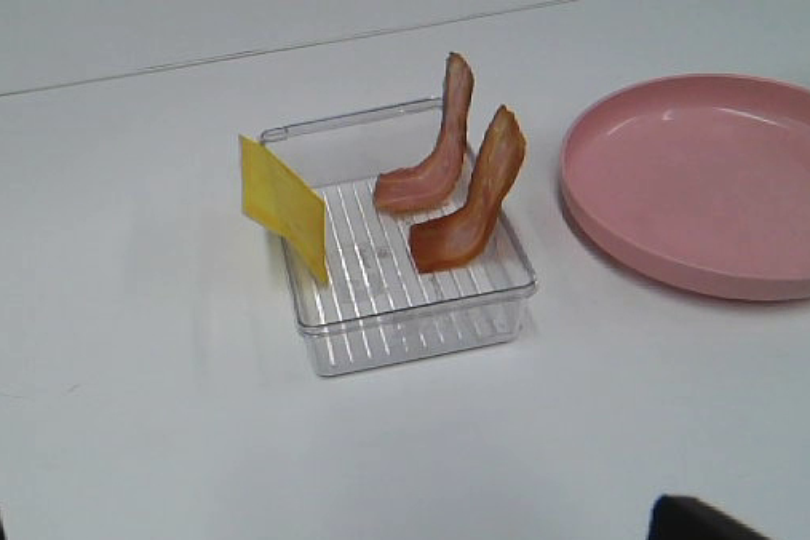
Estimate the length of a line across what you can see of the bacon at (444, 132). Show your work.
Physical size ~ 9.4 cm
Edges: (398, 213), (472, 84)
Apparent size = sqrt((472 - 398)**2 + (213 - 84)**2) = 149 px
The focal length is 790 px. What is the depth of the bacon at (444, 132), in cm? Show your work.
Depth = focal length * physical size / apparent size = 790 * 9.4 / 149 = 49.8 cm
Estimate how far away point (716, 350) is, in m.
0.45
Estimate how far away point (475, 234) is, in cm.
48.8
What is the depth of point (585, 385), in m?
0.44
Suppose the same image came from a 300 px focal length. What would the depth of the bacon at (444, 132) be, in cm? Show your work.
Depth = focal length * physical size / apparent size = 300 * 9.4 / 149 = 18.9 cm
